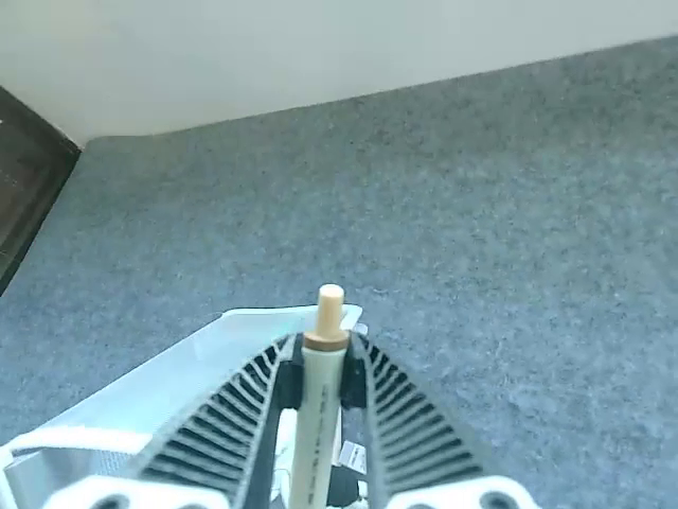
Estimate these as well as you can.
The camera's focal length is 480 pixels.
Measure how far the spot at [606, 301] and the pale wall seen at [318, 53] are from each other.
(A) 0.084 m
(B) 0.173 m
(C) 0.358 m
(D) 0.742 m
(C)
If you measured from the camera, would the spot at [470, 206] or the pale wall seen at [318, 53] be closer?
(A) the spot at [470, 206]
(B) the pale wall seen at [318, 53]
(A)
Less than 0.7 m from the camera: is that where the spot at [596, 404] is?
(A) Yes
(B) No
(A)
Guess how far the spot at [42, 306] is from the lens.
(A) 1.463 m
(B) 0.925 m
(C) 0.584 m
(C)
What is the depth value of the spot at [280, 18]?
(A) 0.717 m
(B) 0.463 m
(B)
